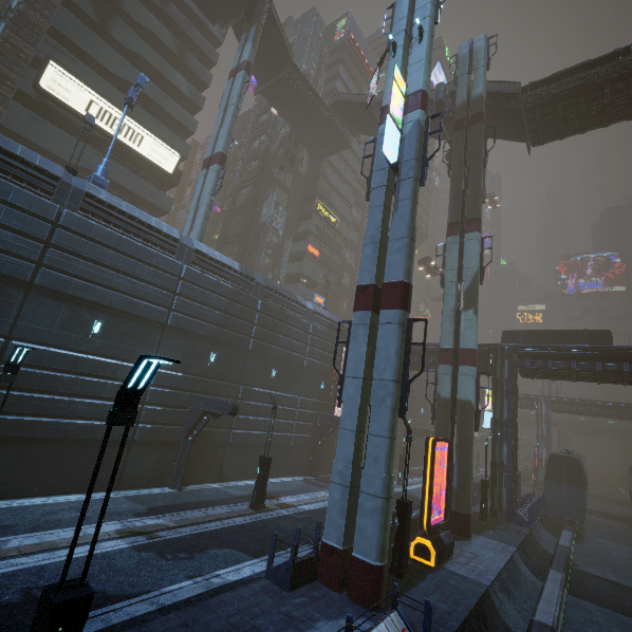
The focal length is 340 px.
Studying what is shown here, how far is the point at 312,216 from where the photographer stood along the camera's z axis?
44935 mm

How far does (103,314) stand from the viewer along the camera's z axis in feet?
52.9

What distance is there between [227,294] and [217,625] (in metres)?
16.4

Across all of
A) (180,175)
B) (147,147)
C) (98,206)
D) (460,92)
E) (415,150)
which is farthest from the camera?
(180,175)

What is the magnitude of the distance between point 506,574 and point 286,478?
48.3ft

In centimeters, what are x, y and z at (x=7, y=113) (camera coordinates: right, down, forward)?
(-2041, -1343, 2231)

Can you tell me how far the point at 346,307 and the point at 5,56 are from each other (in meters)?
48.1

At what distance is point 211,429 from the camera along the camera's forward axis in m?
20.4

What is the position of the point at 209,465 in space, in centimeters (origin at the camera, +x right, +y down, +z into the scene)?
(-638, 899, 2044)

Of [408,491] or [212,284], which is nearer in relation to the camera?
[212,284]

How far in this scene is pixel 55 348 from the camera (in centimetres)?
1481

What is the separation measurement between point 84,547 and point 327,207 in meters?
43.2

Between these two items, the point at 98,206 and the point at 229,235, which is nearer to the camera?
the point at 98,206

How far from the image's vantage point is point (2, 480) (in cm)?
1320

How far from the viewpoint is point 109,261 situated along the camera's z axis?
1622cm

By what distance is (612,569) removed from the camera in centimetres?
2053

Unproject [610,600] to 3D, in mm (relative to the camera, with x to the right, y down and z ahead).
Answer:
(13806, 13344, 15973)

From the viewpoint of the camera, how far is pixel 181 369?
19.2 m

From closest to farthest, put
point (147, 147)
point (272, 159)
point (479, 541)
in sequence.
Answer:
point (479, 541) → point (147, 147) → point (272, 159)

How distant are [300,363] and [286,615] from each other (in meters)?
18.5

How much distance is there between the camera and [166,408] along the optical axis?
1826cm

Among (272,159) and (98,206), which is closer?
(98,206)

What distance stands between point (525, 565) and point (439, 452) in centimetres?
636
